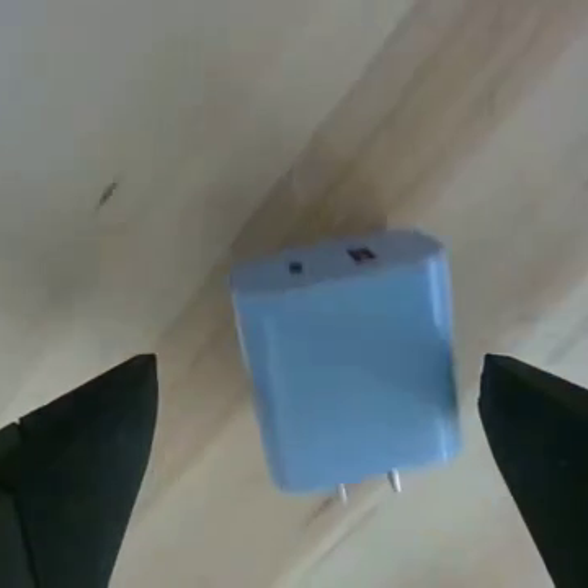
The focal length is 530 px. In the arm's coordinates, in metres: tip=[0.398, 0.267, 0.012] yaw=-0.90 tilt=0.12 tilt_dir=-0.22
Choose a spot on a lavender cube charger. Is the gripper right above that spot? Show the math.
Lavender cube charger: pixel (351, 360)
Spot straight below the gripper: (331, 385)
Gap right in the image ≈ 0.003 m
Gap up in the image ≈ 0.008 m
Image right, in the arm's axes = (cos(yaw), sin(yaw)) = (cos(-0.90), sin(-0.90)) = (0.622, -0.783)
Image up, in the arm's axes = (-sin(yaw), cos(yaw)) = (0.783, 0.622)
Move = gap right × image right + gap up × image up = 0.003 × (0.622, -0.783) + 0.008 × (0.783, 0.622) = (0.008, 0.003) m
Goal = tip + move = (0.398, 0.267) + (0.008, 0.003) = (0.406, 0.270) m
Length of the move = √(0.008² + 0.003²) = 0.009 m
Lined up (within 0.02 m)? 0.009 < 0.02, so yes
